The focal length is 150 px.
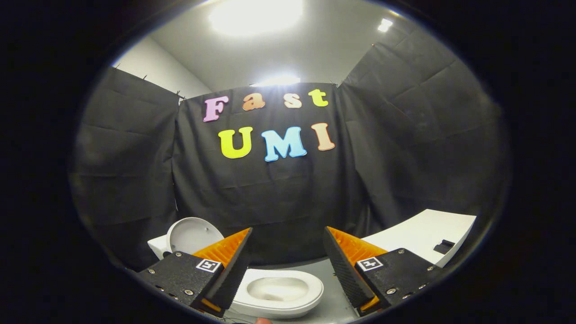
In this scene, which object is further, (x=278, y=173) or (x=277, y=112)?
(x=277, y=112)

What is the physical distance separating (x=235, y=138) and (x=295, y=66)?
2.53 m

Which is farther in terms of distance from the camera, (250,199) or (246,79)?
(246,79)

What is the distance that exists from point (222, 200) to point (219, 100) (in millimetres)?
1253

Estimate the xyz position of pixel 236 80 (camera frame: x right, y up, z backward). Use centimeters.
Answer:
(-129.9, 233.6, -269.0)

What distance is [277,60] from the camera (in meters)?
2.20

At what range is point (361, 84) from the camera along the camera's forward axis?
0.99 m

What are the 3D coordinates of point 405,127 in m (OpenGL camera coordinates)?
(0.677, 0.278, -0.659)

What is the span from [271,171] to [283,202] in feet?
0.98

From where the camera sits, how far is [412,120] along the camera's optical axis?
584 millimetres

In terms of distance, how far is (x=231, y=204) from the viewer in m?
1.11

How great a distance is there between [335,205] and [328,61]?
3131 millimetres

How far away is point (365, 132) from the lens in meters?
1.07

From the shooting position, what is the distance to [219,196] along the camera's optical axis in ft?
3.66

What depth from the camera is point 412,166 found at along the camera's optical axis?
642 millimetres

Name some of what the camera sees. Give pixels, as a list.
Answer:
- cistern (158,246)
- white toilet (279,292)

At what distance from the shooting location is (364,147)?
41.38 inches
